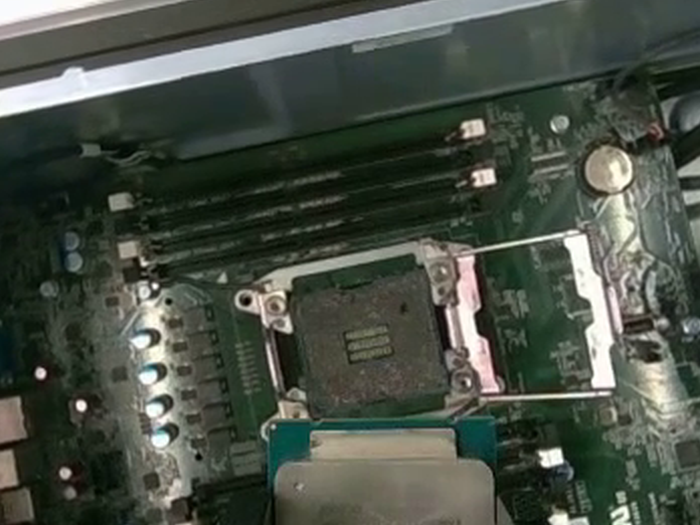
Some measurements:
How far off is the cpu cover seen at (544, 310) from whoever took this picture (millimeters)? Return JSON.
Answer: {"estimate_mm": 338}
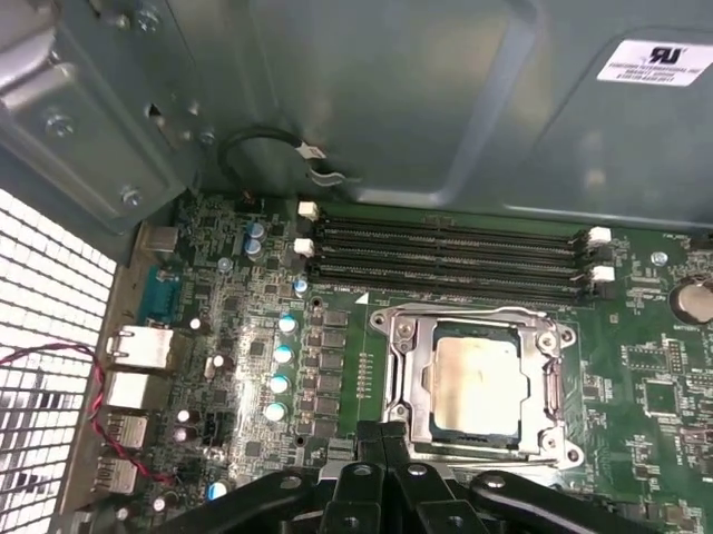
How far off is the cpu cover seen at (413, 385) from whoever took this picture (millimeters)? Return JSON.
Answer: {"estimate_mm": 206}
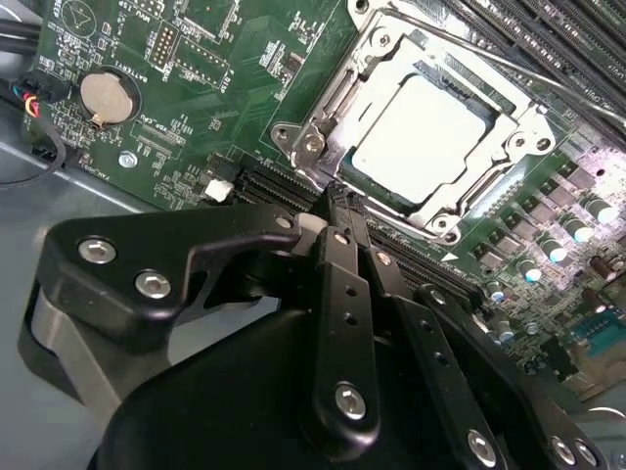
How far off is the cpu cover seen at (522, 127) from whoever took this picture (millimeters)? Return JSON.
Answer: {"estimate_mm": 152}
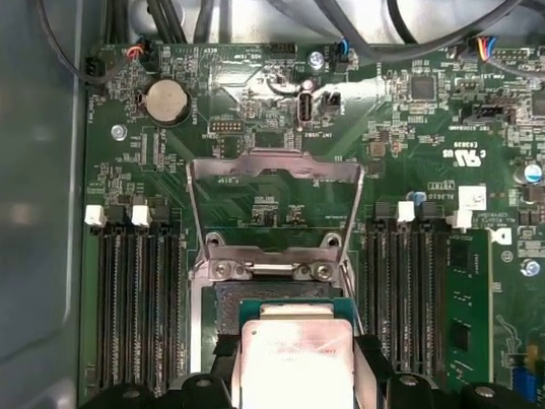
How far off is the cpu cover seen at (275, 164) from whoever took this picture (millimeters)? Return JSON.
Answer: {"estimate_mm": 191}
